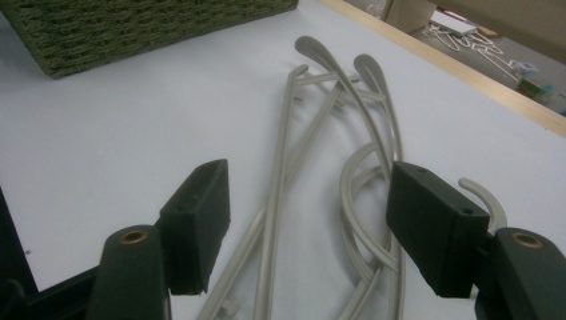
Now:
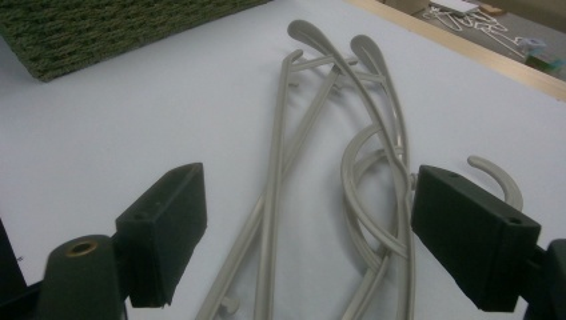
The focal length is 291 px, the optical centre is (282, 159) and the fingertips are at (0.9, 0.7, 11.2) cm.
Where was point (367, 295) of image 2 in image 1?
[359, 304]
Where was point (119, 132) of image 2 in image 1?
[127, 134]
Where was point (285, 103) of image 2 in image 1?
[289, 115]
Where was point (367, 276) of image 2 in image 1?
[360, 287]
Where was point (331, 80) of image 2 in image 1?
[334, 96]
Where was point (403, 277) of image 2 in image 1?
[393, 289]
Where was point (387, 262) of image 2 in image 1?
[379, 274]
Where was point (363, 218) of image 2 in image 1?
[358, 229]
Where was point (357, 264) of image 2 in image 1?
[350, 276]
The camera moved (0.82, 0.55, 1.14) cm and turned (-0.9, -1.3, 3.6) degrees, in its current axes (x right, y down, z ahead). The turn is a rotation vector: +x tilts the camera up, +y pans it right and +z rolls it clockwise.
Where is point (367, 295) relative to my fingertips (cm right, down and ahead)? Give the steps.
Match in image 1: (359, 304)
Lens distortion: small
Corrected for the turn = (359, 304) rotated by (0.9, 1.3, -3.6) degrees = (374, 294)
Shift in x = 374 − 367 = 7 px, too small to triangulate
Depth ≈ 18.3 cm
Right of the camera = (x − centre x) × depth ÷ focal length = (367 − 282) × 18.3 ÷ 291 = 5.3 cm
Down from the camera = (y − centre y) × depth ÷ focal length = (295 − 159) × 18.3 ÷ 291 = 8.6 cm
From the fingertips = (right, down, depth) − fingertips = (5.3, 8.6, 18.3) − (0.9, 0.7, 11.2) = (4.4, 7.9, 7.1) cm
Between the fingers? no
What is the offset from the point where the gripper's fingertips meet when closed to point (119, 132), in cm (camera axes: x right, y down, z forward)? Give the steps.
Match in image 1: (127, 134)
Lens distortion: small
Corrected for the turn = (127, 134) rotated by (0.9, 1.3, -3.6) degrees = (134, 139)
Shift in x = 134 − 119 = 15 px
Pixels from centre = 134 − 282 = -148 px
Depth = (focal length × move right − pixels from centre × move ahead) ÷ shift = (291 × 0.82 − (-148) × 1.14) ÷ 15 = (238.62 − (-168.72)) ÷ 15 = 407.34 ÷ 15 = 27.2 cm
Right of the camera ≈ -15.4 cm
Down from the camera ≈ -2.6 cm
From the fingertips = (right, down, depth) − fingertips = (-15.4, -2.6, 27.2) − (0.9, 0.7, 11.2) = (-16.3, -3.3, 16.0) cm
Between the fingers? no
